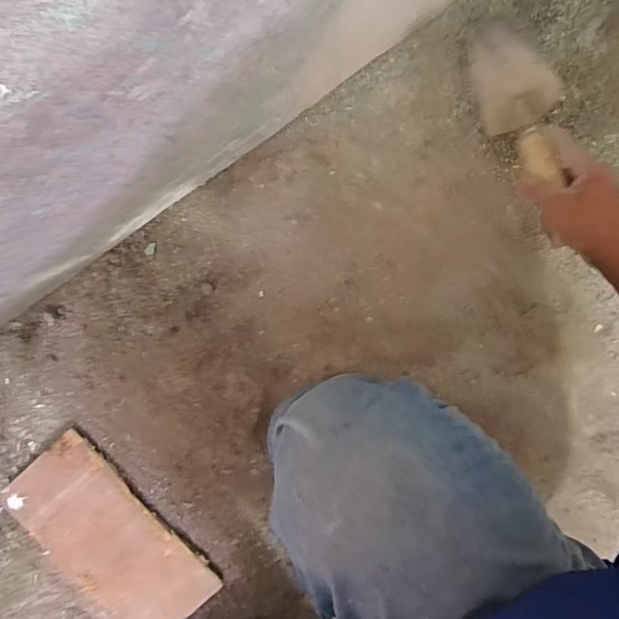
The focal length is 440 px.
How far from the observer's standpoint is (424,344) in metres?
0.59

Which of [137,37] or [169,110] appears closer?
[137,37]

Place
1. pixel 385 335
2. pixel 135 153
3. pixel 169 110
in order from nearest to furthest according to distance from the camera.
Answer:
pixel 169 110, pixel 135 153, pixel 385 335

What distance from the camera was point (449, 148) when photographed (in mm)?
541

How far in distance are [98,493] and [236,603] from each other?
0.26 metres

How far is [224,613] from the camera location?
682mm

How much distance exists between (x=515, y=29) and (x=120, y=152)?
17.99 inches

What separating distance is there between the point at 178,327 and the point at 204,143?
0.27m

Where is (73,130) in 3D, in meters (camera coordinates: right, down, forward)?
(-0.136, -0.105, 0.259)

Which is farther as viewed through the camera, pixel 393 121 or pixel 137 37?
pixel 393 121

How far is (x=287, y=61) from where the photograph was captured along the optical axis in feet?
1.15

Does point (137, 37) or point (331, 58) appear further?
point (331, 58)

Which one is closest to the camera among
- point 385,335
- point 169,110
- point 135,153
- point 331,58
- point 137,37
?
point 137,37

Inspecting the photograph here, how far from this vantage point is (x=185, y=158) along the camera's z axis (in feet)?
1.42

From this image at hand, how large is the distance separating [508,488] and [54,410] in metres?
0.59

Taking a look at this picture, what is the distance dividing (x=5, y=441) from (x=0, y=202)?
0.48 m

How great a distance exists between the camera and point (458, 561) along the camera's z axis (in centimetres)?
25.5

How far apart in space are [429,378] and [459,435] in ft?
1.05

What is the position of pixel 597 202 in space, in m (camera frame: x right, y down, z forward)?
(0.268, -0.100, 0.385)

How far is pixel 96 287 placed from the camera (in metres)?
0.59

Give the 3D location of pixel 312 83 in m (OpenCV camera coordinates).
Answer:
(0.005, -0.241, 0.449)

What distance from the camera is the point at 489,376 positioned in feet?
1.95

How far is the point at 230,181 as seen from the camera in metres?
0.56
